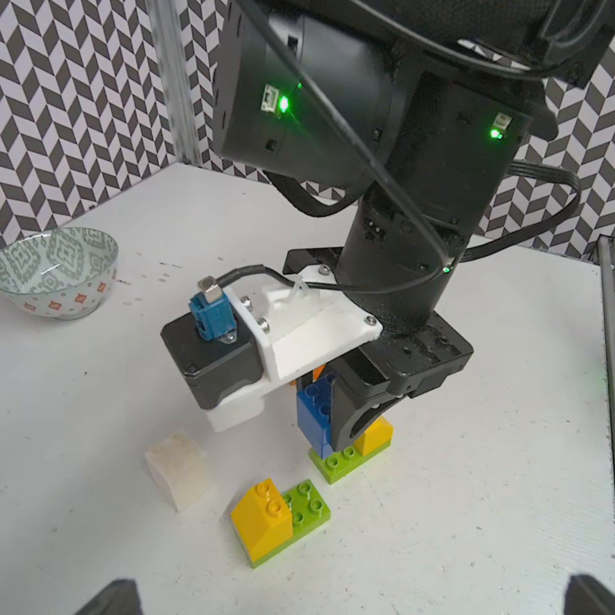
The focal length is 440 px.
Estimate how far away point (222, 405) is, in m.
0.191
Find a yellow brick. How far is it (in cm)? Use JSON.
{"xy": [263, 514], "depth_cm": 28.2}
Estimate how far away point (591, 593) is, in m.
0.079
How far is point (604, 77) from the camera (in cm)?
53.6
